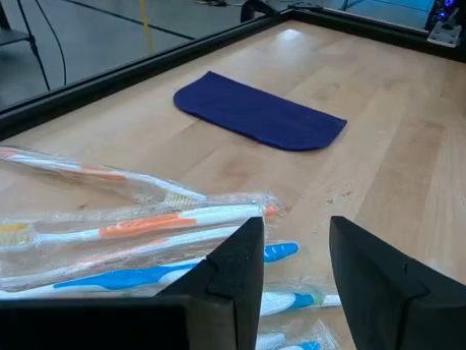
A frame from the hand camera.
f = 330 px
**Measure how far the toothbrush at (8,237) is from the gripper's fingertips.**
21.0 cm

